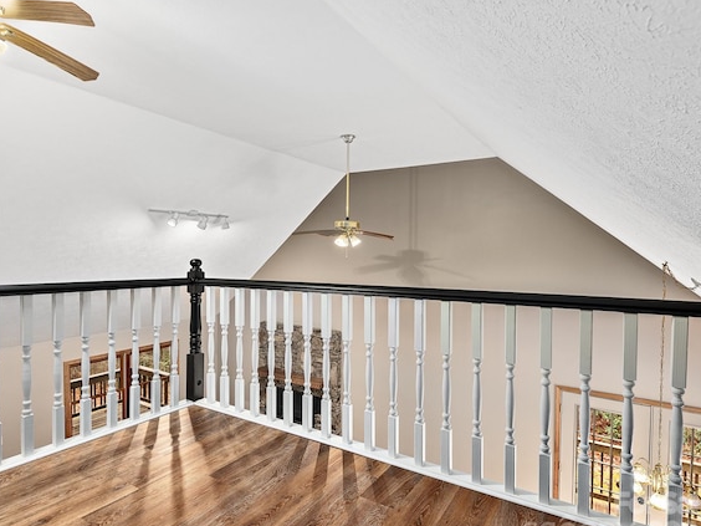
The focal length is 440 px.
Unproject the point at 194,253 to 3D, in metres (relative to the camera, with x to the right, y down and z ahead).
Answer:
(-1.92, -0.12, 5.39)

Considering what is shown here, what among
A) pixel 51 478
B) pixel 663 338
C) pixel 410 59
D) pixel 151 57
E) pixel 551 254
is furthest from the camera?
pixel 551 254

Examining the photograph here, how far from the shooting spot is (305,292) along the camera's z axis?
2.62 m

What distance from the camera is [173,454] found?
2.37 m

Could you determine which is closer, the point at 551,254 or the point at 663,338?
the point at 663,338

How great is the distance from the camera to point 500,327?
5.51m

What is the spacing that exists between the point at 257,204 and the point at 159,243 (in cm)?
122

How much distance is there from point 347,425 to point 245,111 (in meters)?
2.40

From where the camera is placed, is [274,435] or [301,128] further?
[301,128]

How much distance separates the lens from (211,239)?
214 inches

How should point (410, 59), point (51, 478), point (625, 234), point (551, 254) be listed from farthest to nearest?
point (551, 254)
point (625, 234)
point (51, 478)
point (410, 59)

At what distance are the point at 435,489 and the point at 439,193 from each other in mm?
4394

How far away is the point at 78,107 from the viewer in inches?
118

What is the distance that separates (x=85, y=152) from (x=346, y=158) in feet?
8.79

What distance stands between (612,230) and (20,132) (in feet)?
15.8

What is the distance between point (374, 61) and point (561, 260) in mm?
3715

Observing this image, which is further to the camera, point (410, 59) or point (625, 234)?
point (625, 234)

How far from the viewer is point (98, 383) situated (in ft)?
25.8

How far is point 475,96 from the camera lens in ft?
5.12

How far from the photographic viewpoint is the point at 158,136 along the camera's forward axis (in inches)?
142

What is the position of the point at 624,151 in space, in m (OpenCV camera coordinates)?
(0.59, -0.24, 0.96)

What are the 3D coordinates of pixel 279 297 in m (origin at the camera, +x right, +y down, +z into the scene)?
(-1.26, 0.62, 7.77)

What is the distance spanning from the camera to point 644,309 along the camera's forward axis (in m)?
1.67
